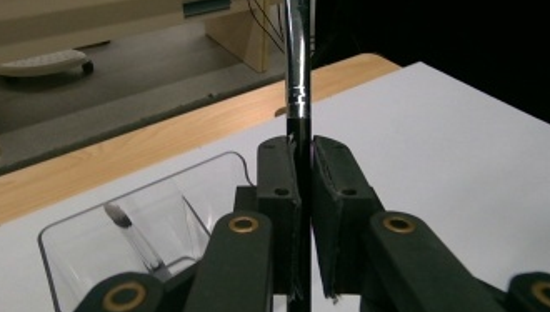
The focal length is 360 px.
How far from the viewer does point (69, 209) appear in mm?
334

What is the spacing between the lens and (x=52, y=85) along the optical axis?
5.443 ft

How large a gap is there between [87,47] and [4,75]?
0.446m

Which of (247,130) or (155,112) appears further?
(155,112)

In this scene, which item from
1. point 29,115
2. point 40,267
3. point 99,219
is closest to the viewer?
point 99,219

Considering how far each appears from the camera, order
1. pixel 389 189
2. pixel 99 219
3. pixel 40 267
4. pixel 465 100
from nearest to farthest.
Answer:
pixel 99 219 → pixel 40 267 → pixel 389 189 → pixel 465 100

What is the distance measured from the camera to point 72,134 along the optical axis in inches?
55.30

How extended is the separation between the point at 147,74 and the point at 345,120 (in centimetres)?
154.4

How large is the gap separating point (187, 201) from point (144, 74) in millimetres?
1699

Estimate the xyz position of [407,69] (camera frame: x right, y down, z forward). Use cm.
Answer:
(21.0, -13.8, 57.8)

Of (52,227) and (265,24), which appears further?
(265,24)

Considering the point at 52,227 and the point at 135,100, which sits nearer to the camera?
the point at 52,227

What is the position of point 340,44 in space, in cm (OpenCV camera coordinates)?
(28.1, -47.9, 154.9)

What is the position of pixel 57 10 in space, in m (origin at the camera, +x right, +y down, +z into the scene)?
(-0.720, -0.480, 1.155)

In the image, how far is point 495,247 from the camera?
325 mm

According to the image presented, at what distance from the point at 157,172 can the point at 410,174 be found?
26.9cm

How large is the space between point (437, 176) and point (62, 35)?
1.299m

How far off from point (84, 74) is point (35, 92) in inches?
9.22

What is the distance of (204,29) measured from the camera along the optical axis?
7.279 feet

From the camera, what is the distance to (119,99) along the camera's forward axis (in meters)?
1.597

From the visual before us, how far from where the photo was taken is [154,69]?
1817mm

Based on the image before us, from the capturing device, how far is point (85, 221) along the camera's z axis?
0.207 metres

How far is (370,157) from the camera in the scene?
410 mm
